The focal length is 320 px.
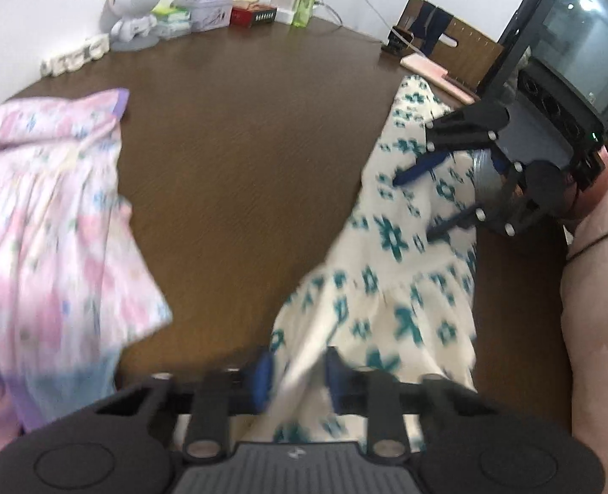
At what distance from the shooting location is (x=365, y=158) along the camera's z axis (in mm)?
306

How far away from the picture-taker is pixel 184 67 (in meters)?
0.34

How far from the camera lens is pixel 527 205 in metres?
0.21

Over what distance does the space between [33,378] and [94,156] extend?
0.13 meters

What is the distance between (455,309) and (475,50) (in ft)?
3.89

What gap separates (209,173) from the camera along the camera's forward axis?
9.32 inches

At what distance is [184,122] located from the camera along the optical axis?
0.27 meters

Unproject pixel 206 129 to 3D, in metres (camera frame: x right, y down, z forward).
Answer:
(-0.089, -0.111, 0.270)

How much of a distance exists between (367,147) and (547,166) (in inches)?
7.26

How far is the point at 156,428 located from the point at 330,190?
22.6cm

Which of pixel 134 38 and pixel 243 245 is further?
pixel 134 38

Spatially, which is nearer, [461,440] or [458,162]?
[461,440]

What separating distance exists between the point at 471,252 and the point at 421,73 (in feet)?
1.69

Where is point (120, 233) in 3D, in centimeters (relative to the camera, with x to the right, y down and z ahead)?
(-11.0, -1.1, 16.8)

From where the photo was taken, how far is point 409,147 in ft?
0.99

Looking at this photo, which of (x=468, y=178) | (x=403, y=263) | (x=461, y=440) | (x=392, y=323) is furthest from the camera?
(x=468, y=178)

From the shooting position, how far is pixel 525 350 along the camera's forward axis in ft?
0.73

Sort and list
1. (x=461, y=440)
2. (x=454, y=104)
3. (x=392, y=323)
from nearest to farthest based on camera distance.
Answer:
1. (x=461, y=440)
2. (x=392, y=323)
3. (x=454, y=104)

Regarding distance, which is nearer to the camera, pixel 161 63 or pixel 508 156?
pixel 508 156

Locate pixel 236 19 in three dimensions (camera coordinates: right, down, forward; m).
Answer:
(-0.130, -0.462, 0.503)

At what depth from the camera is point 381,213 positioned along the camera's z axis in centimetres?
22.2

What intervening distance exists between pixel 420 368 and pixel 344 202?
0.15m

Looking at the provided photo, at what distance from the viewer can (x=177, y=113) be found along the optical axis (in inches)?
10.91
